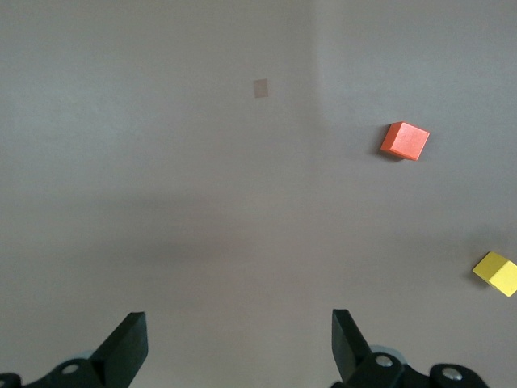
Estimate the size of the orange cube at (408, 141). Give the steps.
Real size ≈ 6.1 cm
Endpoints: (387, 133), (423, 148)
Size in pixels = √((423 - 387)² + (148 - 133)²) = 39 px
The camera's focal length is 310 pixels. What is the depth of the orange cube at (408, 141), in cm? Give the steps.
Depth = focal length · real size / size in pixels = 310 · 6.1 / 39 = 48.5 cm
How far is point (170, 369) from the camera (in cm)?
64.1
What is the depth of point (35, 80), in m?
0.549
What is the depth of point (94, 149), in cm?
56.7
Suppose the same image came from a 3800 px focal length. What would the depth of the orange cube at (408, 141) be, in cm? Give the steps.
Depth = focal length · real size / size in pixels = 3800 · 6.1 / 39 = 594.4 cm
